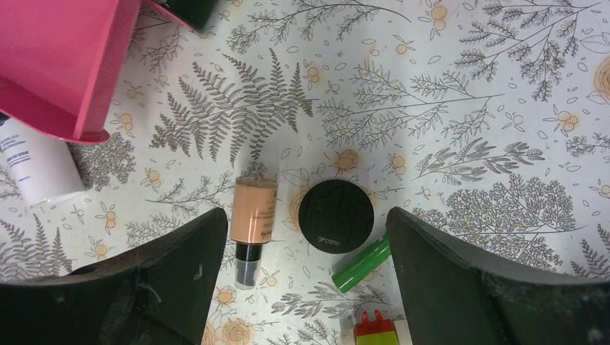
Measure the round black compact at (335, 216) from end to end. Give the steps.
True span ~ 6.1 cm
Endpoints: (298, 216), (373, 216)
Apparent span = 373 - 298 = 75 px
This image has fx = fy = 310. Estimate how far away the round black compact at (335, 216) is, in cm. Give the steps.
Distance from the camera = focal length * true span / apparent span = 310 * 6.1 / 75 = 25.2 cm
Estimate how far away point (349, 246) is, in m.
0.257
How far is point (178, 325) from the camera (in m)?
0.094
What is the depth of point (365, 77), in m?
0.272
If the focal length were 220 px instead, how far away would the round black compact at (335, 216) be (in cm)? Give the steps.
Distance from the camera = focal length * true span / apparent span = 220 * 6.1 / 75 = 17.9 cm
